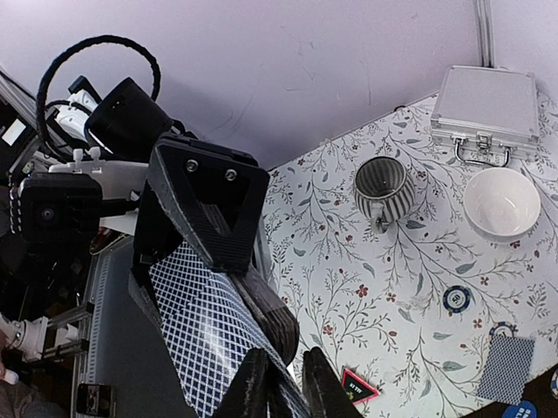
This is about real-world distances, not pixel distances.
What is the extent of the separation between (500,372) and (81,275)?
10.191ft

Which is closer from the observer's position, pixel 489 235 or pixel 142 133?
pixel 142 133

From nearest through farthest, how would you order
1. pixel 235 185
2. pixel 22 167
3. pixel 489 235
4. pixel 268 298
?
1. pixel 268 298
2. pixel 235 185
3. pixel 489 235
4. pixel 22 167

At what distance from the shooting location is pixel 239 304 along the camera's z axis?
96 millimetres

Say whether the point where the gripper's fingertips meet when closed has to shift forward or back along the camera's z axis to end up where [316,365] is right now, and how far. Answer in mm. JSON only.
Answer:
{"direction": "back", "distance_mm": 19}

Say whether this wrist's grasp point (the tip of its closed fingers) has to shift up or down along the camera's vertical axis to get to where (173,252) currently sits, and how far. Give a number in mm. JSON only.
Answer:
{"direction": "up", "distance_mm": 26}

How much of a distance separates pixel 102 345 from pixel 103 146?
2.008ft

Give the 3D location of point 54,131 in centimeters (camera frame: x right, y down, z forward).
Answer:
(-35.2, -11.9, 36.0)

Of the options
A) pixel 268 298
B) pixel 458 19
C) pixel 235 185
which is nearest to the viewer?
pixel 268 298

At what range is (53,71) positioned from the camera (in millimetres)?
146

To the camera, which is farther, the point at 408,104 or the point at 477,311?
the point at 408,104

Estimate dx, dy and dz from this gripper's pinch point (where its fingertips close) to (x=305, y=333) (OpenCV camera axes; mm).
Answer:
(37, 137, 327)

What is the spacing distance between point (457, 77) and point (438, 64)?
13.3 cm

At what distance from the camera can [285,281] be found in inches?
19.33

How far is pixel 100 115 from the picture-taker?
0.642 ft

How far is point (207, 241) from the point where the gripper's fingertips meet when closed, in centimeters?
5.1

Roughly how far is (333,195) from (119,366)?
0.59m

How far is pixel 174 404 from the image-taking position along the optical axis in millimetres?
424

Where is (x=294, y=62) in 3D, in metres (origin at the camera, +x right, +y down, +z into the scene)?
(0.029, -0.304, 0.572)

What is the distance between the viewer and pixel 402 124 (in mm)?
584

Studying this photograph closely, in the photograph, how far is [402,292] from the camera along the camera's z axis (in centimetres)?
39.1

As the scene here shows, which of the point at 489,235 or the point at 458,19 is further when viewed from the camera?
the point at 458,19

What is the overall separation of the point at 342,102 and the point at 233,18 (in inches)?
12.28

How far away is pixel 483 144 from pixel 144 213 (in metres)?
0.53

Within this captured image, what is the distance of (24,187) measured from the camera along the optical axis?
110 millimetres

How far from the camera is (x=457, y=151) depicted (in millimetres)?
465

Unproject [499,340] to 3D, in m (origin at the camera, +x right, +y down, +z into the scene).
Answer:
(0.281, 0.170, 0.283)
